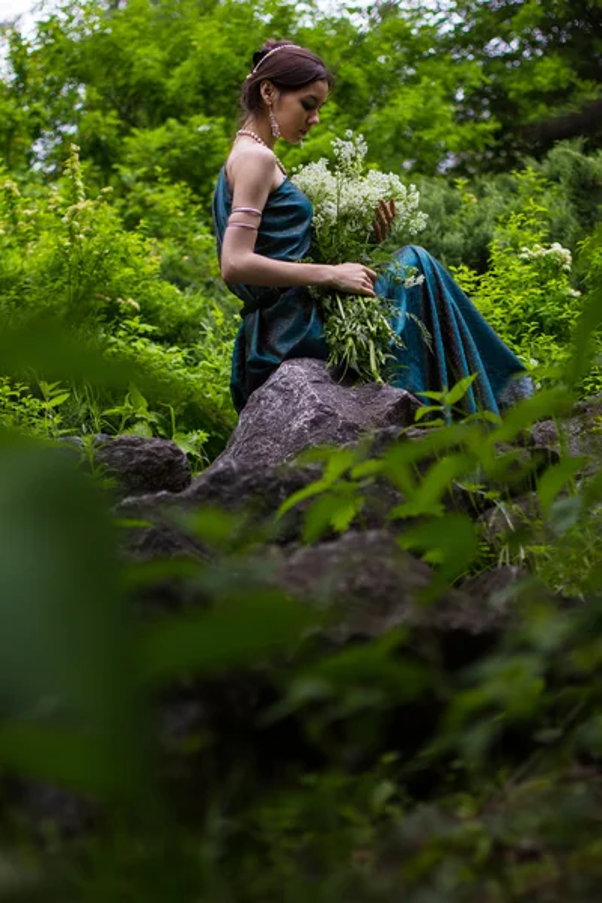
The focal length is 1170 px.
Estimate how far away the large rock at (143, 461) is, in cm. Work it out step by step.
Edge pixels: (95, 462), (187, 458)
True span ≈ 29.1 cm
Span in the image = √((187 − 95)² + (462 − 458)²) = 92 px
Distance = focal length × true span ÷ span in the image = 1170 × 29.1 ÷ 92 = 370.1 cm
